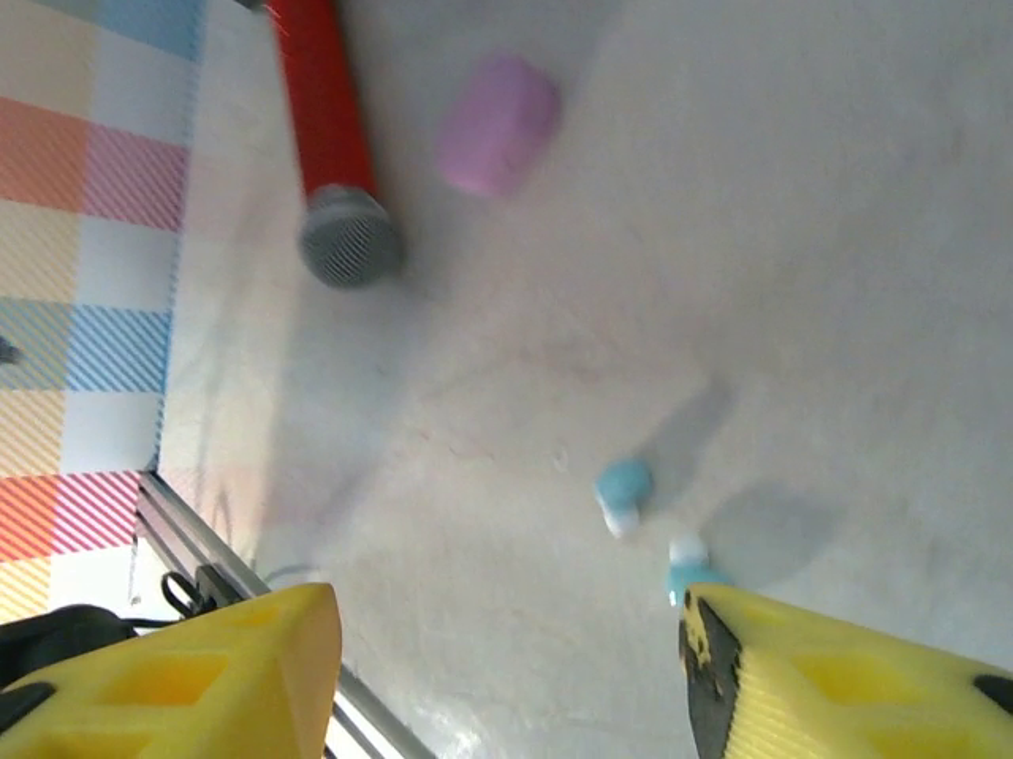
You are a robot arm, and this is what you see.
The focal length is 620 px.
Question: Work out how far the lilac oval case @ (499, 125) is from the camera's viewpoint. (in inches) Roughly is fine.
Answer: about 10 inches

